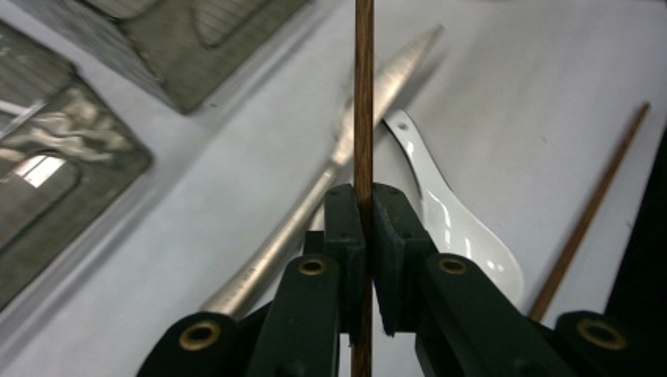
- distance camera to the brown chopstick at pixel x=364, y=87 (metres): 0.105
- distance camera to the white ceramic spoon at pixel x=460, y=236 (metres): 0.182
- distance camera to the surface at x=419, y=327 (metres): 0.074
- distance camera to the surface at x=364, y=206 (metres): 0.098
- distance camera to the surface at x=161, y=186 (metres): 0.211
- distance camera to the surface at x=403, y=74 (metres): 0.216
